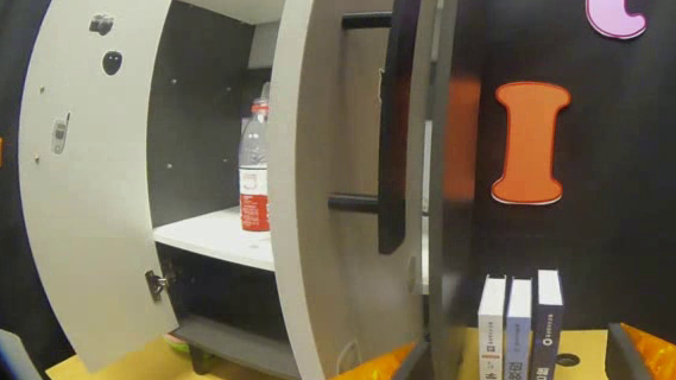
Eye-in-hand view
The camera sees the spot at (251, 325) at a depth of 26 inches.
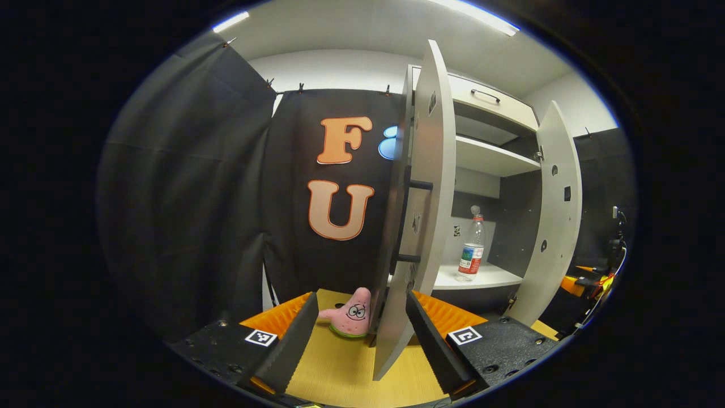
The camera sees the pink star-shaped plush toy @ (354, 320) at a depth of 19 inches.
